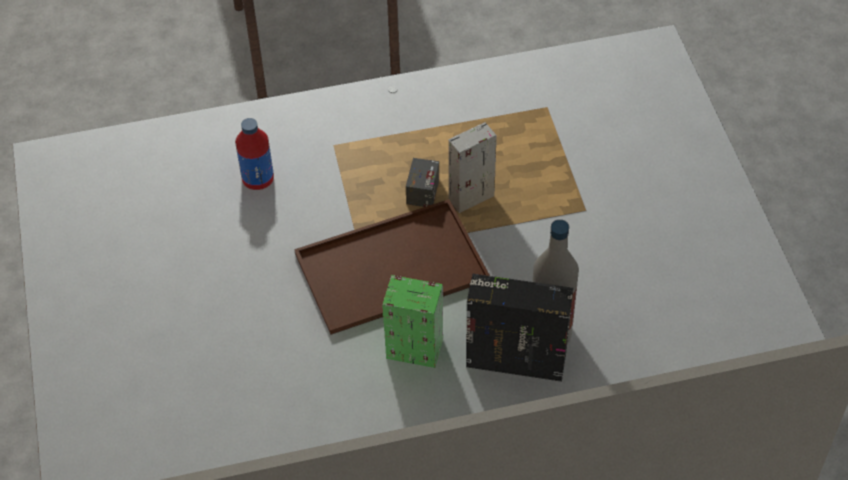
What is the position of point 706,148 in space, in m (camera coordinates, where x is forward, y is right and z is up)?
(2.874, 0.548, 0.177)

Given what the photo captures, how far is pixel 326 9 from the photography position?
433.8 cm

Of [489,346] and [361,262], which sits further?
[361,262]

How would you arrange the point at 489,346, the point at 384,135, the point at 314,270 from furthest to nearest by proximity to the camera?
the point at 384,135 → the point at 314,270 → the point at 489,346

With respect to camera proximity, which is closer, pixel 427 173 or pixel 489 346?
pixel 489 346

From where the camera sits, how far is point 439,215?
277.7 centimetres

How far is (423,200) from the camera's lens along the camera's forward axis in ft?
9.12

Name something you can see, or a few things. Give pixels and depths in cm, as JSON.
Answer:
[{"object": "box", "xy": [422, 182], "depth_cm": 276.1}]

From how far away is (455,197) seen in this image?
2764mm

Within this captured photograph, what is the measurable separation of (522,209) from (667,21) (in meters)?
1.69

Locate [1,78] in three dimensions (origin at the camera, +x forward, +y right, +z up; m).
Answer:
(4.188, -1.194, 0.456)

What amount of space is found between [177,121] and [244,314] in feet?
1.63

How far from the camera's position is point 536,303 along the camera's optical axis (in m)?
2.41

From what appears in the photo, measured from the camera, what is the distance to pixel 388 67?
13.747 feet

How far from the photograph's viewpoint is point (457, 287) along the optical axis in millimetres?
2662

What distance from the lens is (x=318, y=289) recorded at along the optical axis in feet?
8.78

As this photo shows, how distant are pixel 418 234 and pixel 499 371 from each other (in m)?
0.33

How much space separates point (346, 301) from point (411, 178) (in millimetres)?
275
